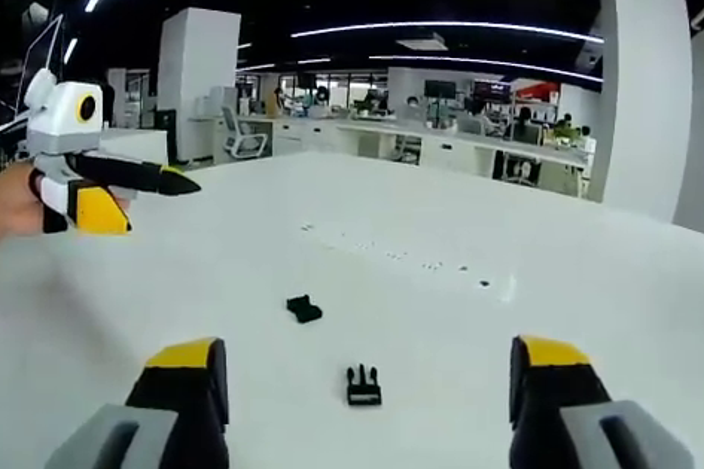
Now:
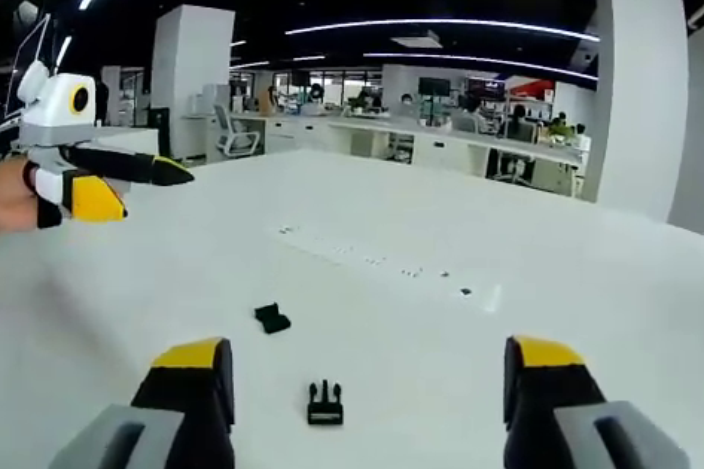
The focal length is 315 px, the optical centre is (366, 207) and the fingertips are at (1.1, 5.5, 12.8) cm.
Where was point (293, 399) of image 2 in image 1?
[330, 384]
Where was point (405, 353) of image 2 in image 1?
[431, 340]
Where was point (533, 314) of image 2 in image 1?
[545, 306]
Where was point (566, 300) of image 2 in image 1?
[575, 293]
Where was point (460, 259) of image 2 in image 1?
[472, 256]
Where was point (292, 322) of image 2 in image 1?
[323, 312]
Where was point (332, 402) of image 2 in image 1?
[370, 384]
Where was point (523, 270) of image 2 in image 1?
[534, 265]
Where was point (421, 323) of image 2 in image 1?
[444, 313]
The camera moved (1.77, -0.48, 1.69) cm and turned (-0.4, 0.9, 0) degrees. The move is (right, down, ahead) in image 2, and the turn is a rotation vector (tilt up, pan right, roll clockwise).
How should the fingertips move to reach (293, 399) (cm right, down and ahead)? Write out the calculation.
Same point in image 1: (330, 384)
Lens distortion: too large to triangulate
Estimated depth ≈ 15.5 cm
Right of the camera ≈ -4.2 cm
Down from the camera ≈ 11.2 cm
Offset = (right, down, depth) - fingertips = (-4.2, 11.2, 15.5) - (1.1, 5.5, 12.8) = (-5.3, 5.7, 2.7) cm
Between the fingers? no
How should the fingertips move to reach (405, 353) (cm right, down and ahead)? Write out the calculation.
Same point in image 1: (431, 340)
Lens distortion: too large to triangulate
Estimated depth ≈ 20.0 cm
Right of the camera ≈ 2.7 cm
Down from the camera ≈ 10.1 cm
Offset = (right, down, depth) - fingertips = (2.7, 10.1, 20.0) - (1.1, 5.5, 12.8) = (1.6, 4.6, 7.2) cm
Between the fingers? no
